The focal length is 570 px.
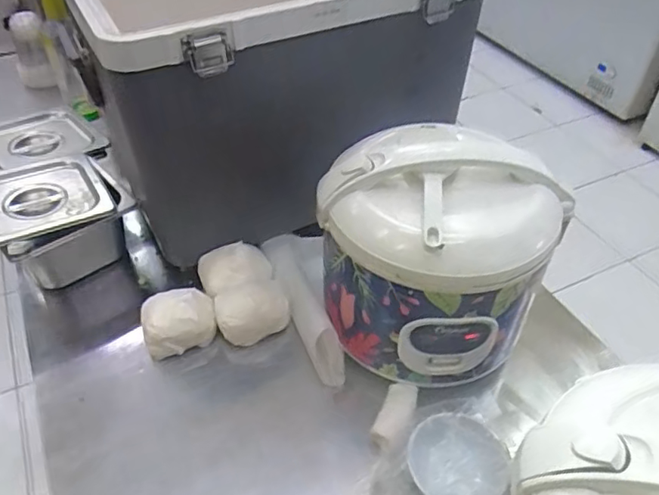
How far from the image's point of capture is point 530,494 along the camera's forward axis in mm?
389

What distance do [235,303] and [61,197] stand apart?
282 millimetres

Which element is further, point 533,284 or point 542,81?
point 542,81

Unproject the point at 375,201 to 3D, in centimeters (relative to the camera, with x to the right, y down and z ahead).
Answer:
(4.8, -4.8, 59.4)

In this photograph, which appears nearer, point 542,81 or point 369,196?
point 369,196

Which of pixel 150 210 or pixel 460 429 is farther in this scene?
pixel 150 210

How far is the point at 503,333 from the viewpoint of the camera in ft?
2.018

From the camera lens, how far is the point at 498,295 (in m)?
0.553

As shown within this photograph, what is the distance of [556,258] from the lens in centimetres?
184.0

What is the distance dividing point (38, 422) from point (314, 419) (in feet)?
1.022

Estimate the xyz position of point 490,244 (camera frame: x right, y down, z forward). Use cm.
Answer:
(15.3, -0.3, 54.0)

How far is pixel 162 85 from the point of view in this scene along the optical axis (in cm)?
63.1

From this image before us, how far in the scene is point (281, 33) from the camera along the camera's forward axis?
2.019 ft

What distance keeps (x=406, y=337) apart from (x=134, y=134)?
432 millimetres

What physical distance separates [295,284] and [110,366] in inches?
10.02

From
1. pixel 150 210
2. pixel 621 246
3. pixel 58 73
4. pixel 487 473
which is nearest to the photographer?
pixel 487 473

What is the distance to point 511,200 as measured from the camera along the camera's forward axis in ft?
1.854

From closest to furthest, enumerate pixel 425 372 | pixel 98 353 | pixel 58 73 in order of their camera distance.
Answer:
1. pixel 425 372
2. pixel 98 353
3. pixel 58 73

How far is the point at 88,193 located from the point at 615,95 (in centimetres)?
233.8

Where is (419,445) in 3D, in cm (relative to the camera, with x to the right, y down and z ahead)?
(9.1, 19.8, 57.1)

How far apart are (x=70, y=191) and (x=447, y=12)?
0.546m

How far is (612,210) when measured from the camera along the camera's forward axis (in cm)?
192.9

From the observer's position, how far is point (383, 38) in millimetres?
677
